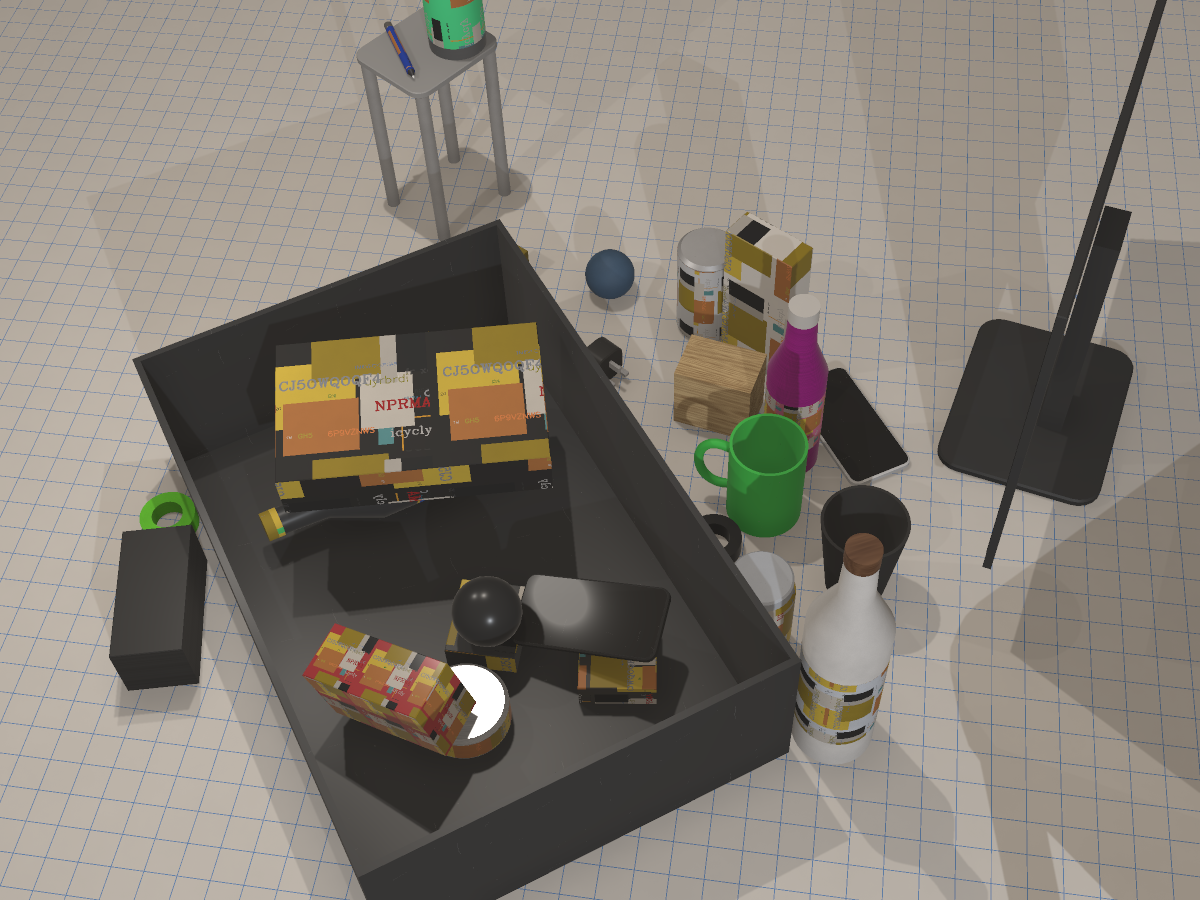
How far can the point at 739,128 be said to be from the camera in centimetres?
195.1

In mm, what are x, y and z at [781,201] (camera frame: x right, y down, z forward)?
(219, -300, 1869)

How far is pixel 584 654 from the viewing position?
57.60 inches

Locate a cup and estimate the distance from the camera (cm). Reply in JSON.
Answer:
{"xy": [863, 517], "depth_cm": 151.0}

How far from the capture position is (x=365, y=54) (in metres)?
1.708

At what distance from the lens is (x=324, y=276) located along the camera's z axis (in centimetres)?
182.0

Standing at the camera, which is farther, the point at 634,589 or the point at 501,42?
the point at 501,42

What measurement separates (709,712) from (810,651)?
0.100m

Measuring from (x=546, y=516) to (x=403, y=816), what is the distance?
350 millimetres

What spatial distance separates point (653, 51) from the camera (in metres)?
2.048

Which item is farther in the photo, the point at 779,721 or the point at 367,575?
the point at 367,575

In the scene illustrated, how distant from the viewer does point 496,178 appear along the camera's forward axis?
1911mm

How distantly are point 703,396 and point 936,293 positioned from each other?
0.338 meters

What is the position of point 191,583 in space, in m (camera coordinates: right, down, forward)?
(-0.397, 0.130, 1.505)

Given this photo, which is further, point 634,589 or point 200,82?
point 200,82

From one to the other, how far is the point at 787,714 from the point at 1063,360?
477 mm

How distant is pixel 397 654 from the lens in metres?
1.379

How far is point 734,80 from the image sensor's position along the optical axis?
6.583 ft
